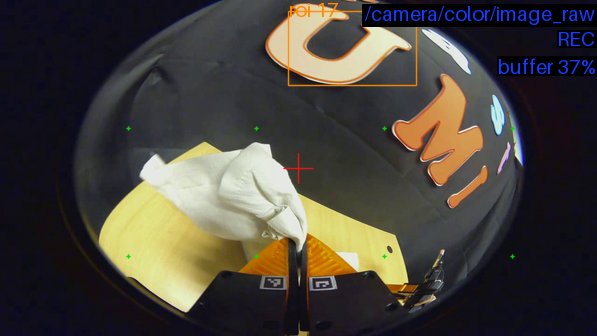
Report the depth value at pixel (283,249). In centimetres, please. 10.9
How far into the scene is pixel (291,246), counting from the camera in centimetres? 11.5
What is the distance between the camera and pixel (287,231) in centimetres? 11.8
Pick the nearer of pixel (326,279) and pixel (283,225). pixel (326,279)
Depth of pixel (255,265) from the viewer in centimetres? 8.3
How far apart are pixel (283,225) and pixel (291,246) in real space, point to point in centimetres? 2.3
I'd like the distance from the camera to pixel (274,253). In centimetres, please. 10.3
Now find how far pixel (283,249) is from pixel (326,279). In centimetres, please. 5.5
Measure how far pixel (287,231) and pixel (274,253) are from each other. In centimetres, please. 2.4
